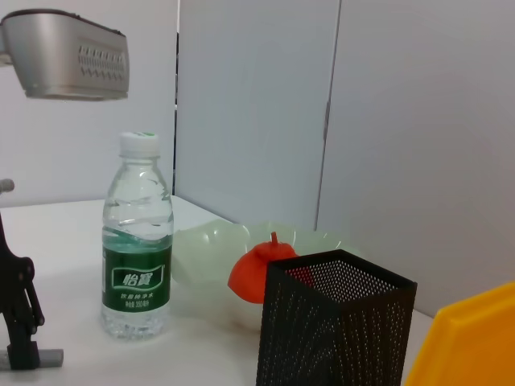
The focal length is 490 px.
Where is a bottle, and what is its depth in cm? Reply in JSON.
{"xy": [137, 241], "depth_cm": 40.6}
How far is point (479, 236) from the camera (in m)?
0.472
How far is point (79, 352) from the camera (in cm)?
40.4
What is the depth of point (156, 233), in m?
0.413
